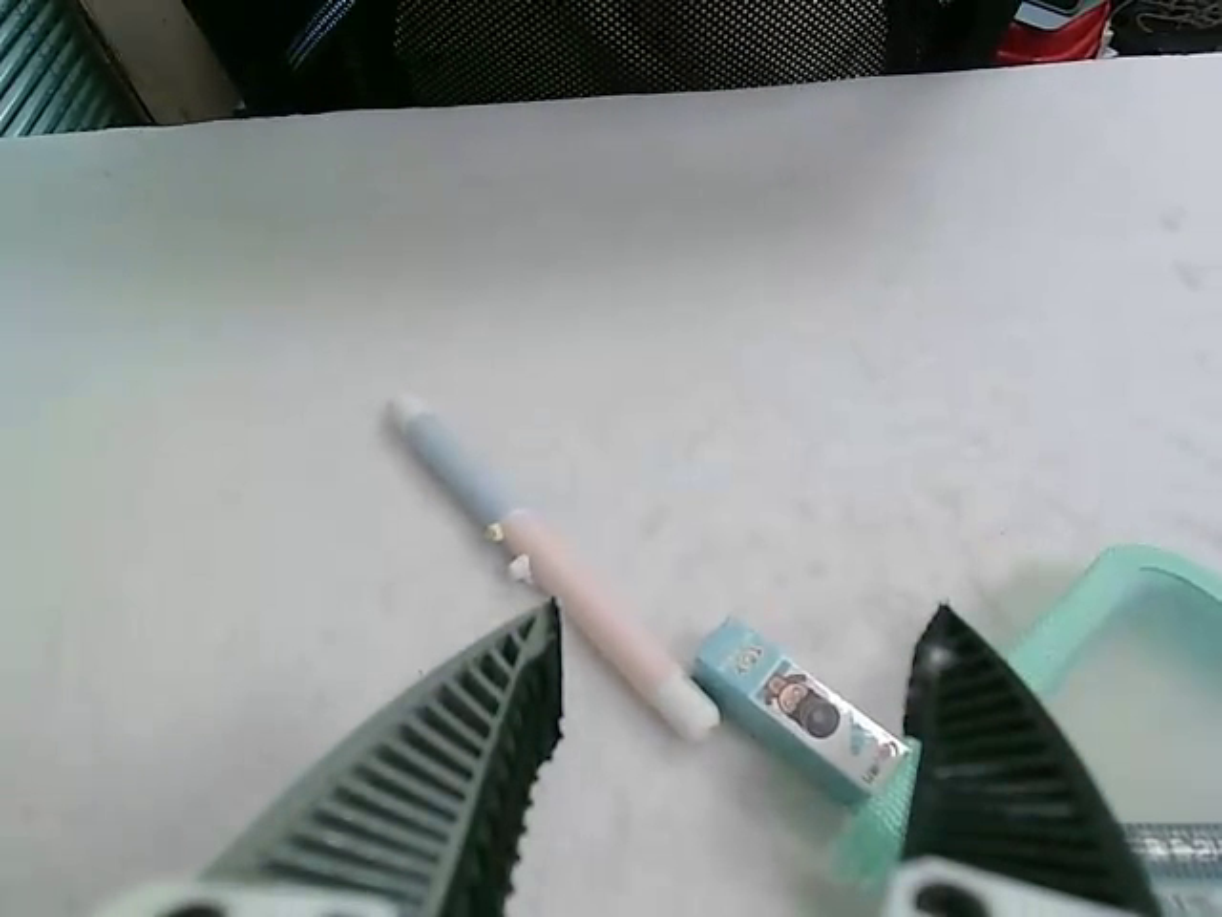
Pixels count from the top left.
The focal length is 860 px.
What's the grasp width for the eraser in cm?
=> 1.8 cm
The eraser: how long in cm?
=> 4.8 cm
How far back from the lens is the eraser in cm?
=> 19.4 cm
